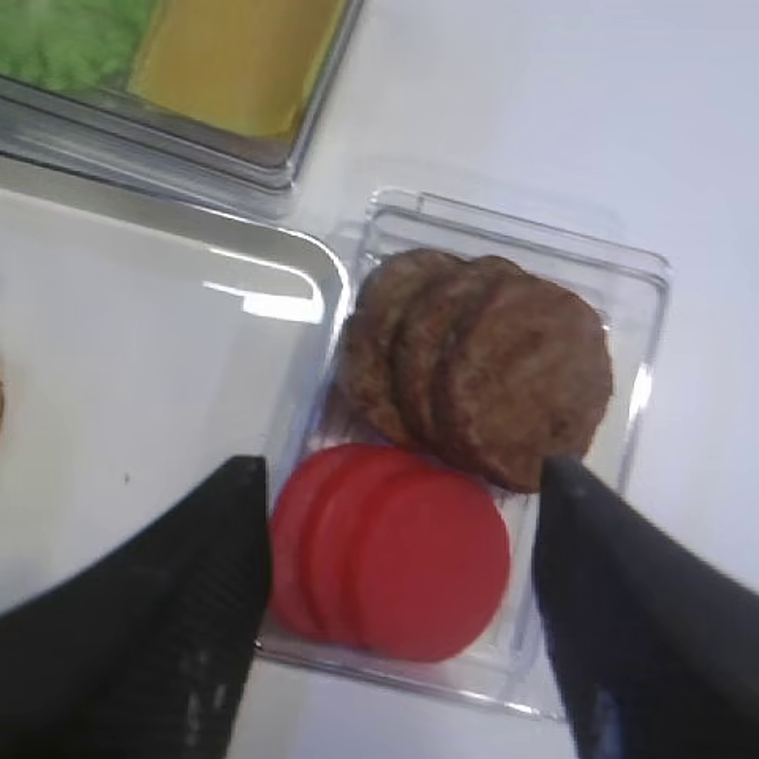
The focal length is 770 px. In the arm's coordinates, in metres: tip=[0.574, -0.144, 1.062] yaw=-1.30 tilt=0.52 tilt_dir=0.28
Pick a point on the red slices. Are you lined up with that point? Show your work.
Red slices: at (396, 555)
Where the gripper would land: (401, 484)
Offset right in the image ≈ -0.001 m
Offset up in the image ≈ -0.028 m
Image right, in the arm's axes = (cos(yaw), sin(yaw)) = (cos(-1.30), sin(-1.30)) = (0.267, -0.964)
Image up, in the arm's axes = (-sin(yaw), cos(yaw)) = (0.964, 0.267)
Move = offset right × image right + offset up × image up = -0.001 × (0.267, -0.964) + (-0.028) × (0.964, 0.267) = (-0.027, -0.007) m
Target = tip + move = (0.574, -0.144) + (-0.027, -0.007) = (0.547, -0.151) m
Distance to move = √((-0.027)² + (-0.007)²) = 0.028 m
Lined up (within 0.02 m)? 0.028 ≥ 0.02, so no
